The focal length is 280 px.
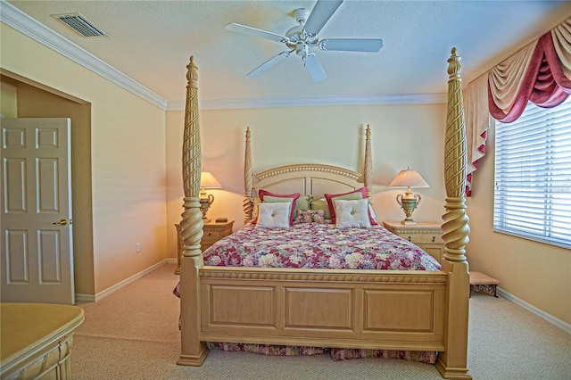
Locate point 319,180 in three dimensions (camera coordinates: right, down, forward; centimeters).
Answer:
(55, -15, 448)

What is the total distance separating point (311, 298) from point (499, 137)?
3165mm

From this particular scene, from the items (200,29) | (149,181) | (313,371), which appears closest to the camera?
(313,371)

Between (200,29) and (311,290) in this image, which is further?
(200,29)

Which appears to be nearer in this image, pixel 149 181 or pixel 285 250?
pixel 285 250

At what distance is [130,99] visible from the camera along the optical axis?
3850 millimetres

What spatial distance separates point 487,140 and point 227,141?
3737 millimetres

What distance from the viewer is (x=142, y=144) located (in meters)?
4.13

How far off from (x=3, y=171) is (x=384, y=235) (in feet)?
13.4

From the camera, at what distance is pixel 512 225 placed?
10.7 feet

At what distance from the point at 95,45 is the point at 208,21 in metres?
1.30

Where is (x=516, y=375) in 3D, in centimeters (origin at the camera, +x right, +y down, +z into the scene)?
(163, 131, 199)

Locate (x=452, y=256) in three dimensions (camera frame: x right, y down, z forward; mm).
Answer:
(1184, 471, 1990)

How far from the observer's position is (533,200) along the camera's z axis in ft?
9.71

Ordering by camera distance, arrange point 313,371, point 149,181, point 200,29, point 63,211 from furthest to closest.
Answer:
point 149,181
point 63,211
point 200,29
point 313,371

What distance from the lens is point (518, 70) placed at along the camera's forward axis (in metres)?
2.88

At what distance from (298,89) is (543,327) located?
384 cm

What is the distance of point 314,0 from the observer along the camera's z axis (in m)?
2.13

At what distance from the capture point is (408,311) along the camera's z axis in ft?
6.77

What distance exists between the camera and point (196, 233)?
2.13 m

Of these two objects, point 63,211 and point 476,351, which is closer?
point 476,351

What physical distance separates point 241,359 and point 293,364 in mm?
404

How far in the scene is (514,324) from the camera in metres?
2.69
